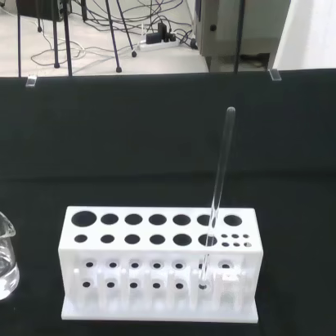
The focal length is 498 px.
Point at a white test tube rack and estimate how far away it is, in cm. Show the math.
Pixel: (159, 261)
Edge pixels: (59, 263), (260, 265)
Size in pixels = √((260 - 59)² + (265 - 263)²) = 201 px
True size ≈ 22.8 cm
Depth = focal length × true size / size in pixels = 498 × 22.8 / 201 = 56.5 cm
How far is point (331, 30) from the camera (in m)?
1.371
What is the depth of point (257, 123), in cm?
89.7
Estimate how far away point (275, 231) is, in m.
0.695
